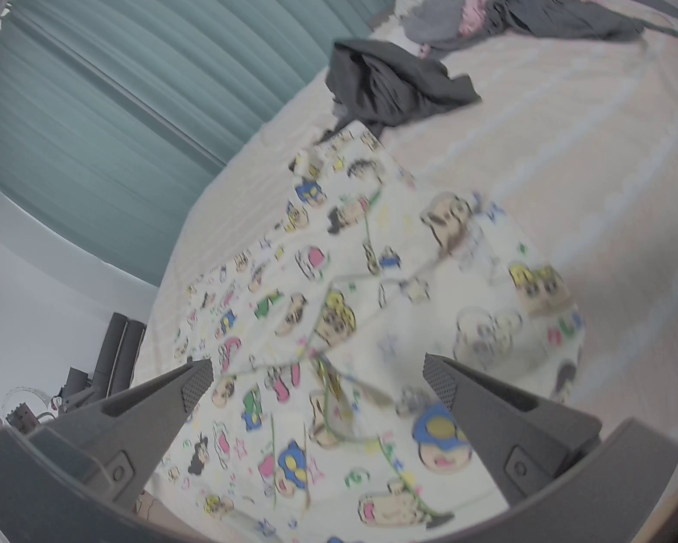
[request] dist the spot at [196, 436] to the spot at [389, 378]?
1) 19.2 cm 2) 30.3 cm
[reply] 2
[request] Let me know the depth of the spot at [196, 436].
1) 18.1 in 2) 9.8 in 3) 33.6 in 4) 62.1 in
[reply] 2
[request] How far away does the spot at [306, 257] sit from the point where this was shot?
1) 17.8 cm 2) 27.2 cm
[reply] 2
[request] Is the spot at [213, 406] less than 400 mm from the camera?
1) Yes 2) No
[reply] 1
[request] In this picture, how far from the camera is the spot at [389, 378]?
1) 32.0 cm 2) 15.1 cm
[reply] 2
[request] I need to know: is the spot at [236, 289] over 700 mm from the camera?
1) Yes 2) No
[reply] 2
